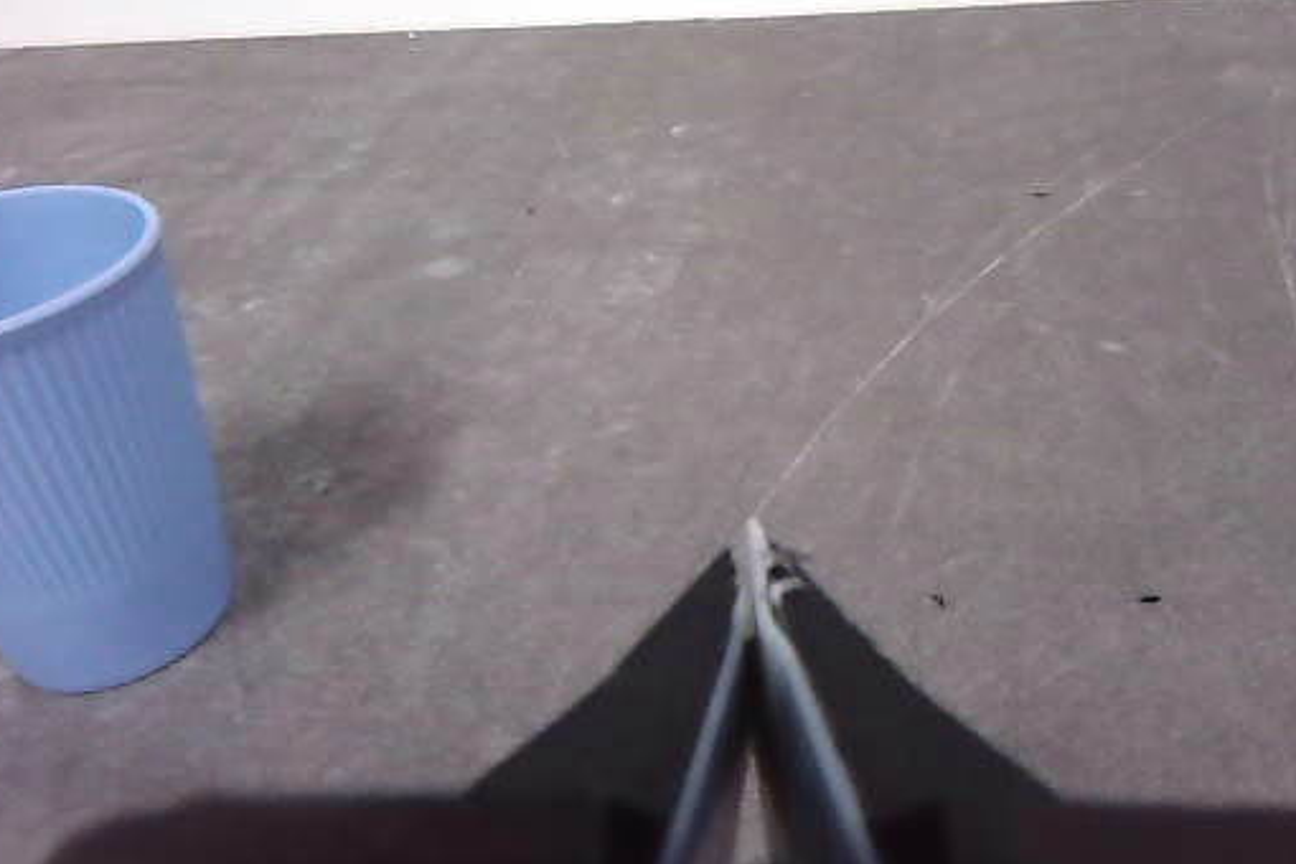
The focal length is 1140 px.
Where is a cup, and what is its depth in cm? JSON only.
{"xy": [69, 501], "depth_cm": 24.2}
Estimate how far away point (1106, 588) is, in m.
0.294
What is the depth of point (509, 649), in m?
0.290
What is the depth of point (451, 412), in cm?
38.1
